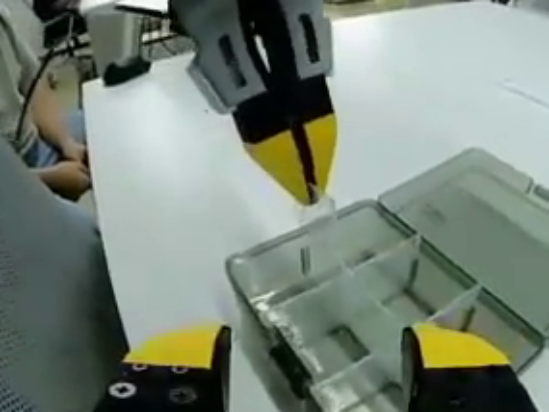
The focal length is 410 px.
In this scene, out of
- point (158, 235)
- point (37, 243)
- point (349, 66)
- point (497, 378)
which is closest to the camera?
point (497, 378)

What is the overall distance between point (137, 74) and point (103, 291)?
0.516 meters

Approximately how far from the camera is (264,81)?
0.650 ft

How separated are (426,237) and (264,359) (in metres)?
0.136

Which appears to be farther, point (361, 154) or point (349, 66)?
point (349, 66)

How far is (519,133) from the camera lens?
1.379 feet

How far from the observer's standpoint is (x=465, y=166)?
31.8cm

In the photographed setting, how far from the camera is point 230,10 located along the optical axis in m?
0.180

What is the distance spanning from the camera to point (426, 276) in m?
0.255

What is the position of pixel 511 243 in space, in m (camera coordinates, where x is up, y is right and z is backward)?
(-0.031, 0.165, -0.252)

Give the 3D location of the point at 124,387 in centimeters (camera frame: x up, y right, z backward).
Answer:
(-4.2, -3.4, -8.2)

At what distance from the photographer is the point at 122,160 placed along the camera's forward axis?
0.461 meters

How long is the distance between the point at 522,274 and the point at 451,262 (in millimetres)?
53

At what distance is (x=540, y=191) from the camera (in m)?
0.271

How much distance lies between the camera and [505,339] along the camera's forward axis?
199 millimetres

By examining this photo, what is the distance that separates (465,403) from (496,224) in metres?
0.235

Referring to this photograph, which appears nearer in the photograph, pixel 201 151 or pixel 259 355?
pixel 259 355

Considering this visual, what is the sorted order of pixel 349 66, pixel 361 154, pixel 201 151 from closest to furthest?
pixel 361 154, pixel 201 151, pixel 349 66

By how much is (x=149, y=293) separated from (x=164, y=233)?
0.229ft

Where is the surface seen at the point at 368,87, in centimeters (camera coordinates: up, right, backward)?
(17.1, 13.8, -56.4)

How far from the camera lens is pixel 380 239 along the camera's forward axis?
0.288 metres

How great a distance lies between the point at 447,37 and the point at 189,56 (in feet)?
1.782

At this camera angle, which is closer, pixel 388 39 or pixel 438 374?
pixel 438 374
